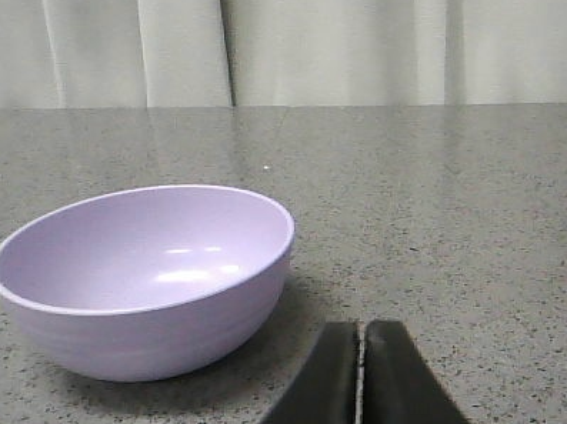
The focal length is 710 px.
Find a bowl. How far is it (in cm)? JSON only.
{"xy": [143, 279], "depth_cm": 37.2}
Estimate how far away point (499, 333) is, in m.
0.355
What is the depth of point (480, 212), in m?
0.499
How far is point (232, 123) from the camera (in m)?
0.725
